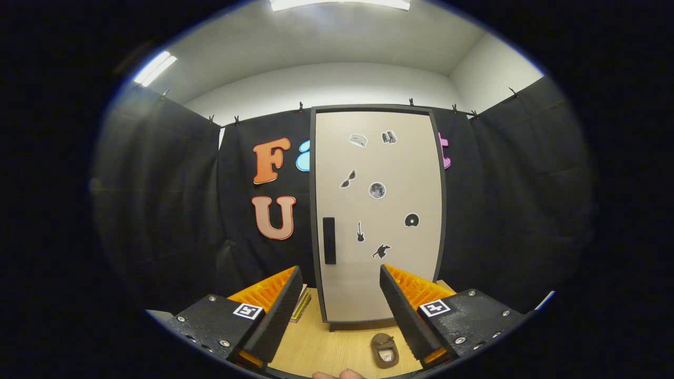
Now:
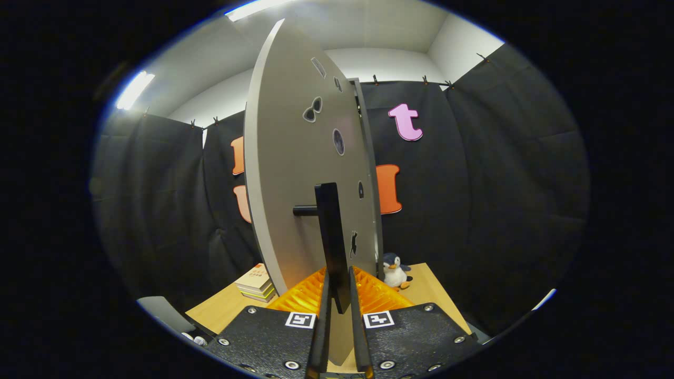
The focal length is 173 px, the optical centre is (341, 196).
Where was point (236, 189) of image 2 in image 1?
[255, 199]
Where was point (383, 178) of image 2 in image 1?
hidden
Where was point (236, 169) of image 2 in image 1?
[259, 177]
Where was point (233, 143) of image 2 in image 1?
[256, 148]
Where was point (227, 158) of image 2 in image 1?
[247, 164]
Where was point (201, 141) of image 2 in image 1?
[218, 140]
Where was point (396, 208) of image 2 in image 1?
hidden
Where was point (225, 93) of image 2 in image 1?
[247, 94]
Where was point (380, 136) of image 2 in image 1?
hidden
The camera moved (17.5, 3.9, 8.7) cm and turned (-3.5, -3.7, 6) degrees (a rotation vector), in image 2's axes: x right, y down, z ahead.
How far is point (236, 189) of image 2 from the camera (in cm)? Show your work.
Match in image 1: (255, 199)
Lens distortion: too large to triangulate
Depth ≈ 96.8 cm
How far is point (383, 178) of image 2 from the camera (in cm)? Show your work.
Match in image 1: hidden, so can't triangulate
Depth ≈ 85.6 cm
